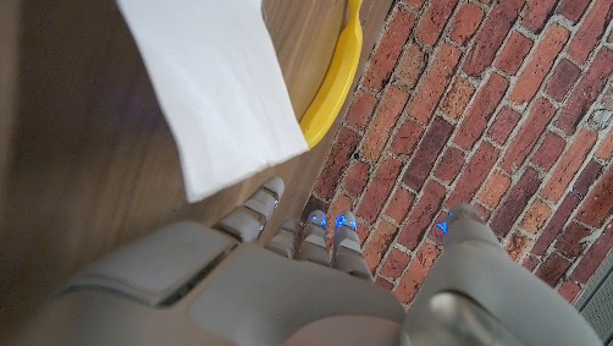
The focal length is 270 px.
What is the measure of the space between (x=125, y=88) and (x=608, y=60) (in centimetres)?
94.7

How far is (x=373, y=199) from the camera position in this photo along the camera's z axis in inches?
28.83

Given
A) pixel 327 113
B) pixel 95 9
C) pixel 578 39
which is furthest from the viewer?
pixel 578 39

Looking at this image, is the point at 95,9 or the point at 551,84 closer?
the point at 95,9

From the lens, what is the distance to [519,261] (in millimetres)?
677

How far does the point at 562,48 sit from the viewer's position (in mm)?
597

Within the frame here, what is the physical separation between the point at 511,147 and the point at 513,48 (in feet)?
0.721

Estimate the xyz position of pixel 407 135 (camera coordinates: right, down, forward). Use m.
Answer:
(0.268, -0.092, 0.694)

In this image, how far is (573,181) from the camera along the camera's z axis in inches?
24.78

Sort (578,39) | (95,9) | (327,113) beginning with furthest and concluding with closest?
(578,39), (327,113), (95,9)

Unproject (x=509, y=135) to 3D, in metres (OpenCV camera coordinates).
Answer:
(0.523, -0.091, 0.642)

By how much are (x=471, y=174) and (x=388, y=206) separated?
0.233 meters

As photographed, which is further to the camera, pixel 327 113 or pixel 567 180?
pixel 567 180

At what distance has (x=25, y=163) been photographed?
0.287ft

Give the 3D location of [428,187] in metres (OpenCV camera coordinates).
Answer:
(0.332, 0.037, 0.699)

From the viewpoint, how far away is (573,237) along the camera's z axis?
643 millimetres

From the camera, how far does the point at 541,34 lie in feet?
1.976

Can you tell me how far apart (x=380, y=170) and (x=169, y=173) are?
632 millimetres

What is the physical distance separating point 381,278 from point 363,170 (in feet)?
0.978

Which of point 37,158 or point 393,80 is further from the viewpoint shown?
point 393,80

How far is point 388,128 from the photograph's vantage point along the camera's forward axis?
703 mm

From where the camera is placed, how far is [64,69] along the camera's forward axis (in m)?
0.087

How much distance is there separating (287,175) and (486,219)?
23.64 inches
